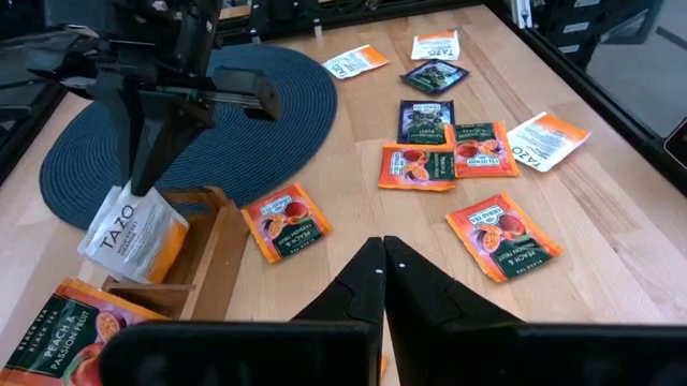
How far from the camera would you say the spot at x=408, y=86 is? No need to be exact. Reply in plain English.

Measured from the camera, the spot at x=408, y=86 is 47 cm away.

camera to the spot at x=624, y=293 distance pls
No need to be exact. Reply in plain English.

The range from the camera to the spot at x=624, y=293 is 26 cm.

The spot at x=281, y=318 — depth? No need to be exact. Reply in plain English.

Relative to the camera, the spot at x=281, y=318 sits at a depth of 27 cm.

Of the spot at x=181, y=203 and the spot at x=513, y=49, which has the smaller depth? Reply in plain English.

Out of the spot at x=181, y=203 and the spot at x=513, y=49, closest to the camera is the spot at x=181, y=203.

